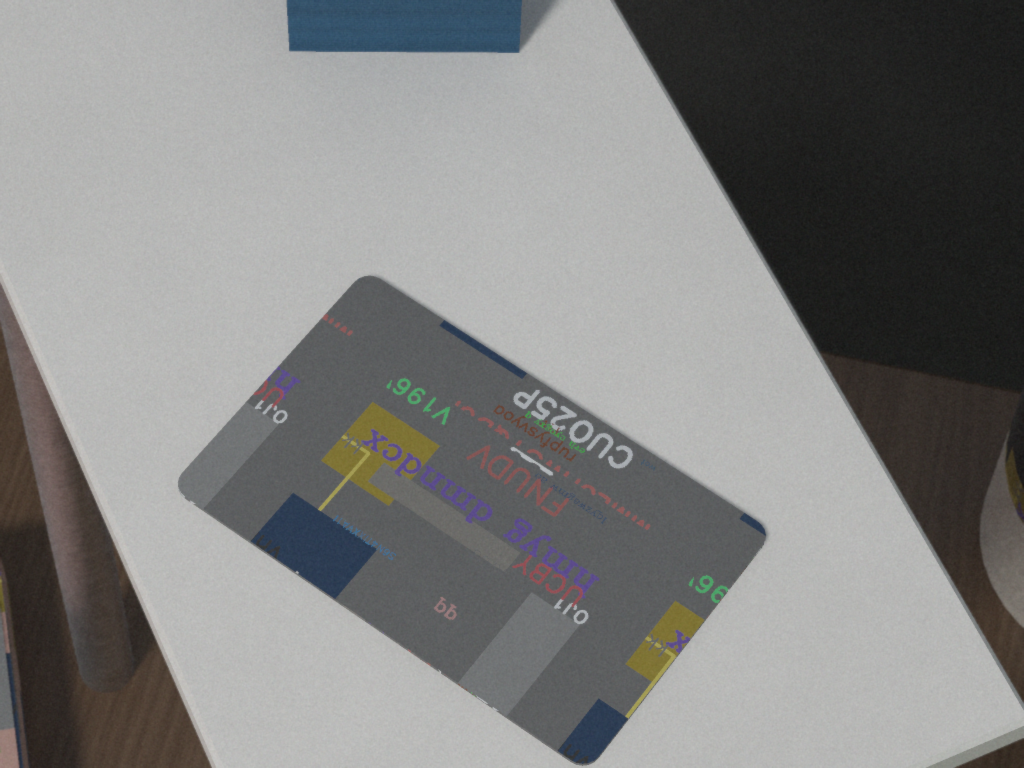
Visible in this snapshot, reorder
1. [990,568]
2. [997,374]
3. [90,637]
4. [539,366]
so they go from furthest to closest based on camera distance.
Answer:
[997,374] > [990,568] > [90,637] > [539,366]

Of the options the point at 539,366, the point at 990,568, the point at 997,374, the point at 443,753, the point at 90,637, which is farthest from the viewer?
the point at 997,374

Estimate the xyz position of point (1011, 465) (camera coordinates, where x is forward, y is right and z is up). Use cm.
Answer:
(76.5, 12.6, -2.1)

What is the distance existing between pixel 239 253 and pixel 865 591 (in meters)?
0.12

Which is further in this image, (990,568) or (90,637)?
(990,568)

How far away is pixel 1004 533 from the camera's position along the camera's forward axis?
78.0cm

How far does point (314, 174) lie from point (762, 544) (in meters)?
0.11

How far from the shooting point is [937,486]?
0.81m

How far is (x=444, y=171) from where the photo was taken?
21.33 inches

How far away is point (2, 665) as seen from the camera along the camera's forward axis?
2.461 ft

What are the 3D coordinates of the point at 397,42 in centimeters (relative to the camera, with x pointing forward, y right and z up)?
(55.2, -2.1, 6.2)

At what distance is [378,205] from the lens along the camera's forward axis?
0.54m

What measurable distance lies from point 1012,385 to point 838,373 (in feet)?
1.80

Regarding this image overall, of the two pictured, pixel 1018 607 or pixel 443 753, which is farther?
pixel 1018 607

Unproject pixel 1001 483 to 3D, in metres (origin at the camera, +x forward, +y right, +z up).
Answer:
(0.778, 0.126, -0.026)

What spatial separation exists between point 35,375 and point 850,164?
66.2cm

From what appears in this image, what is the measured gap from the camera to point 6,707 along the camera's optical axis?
74.5 cm

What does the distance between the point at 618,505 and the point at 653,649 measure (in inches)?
1.07

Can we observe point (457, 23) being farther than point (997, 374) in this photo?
No

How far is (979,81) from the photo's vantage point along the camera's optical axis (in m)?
1.18

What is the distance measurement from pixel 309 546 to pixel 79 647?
0.27m

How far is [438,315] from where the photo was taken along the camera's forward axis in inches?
20.73

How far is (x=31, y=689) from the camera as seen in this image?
0.78m
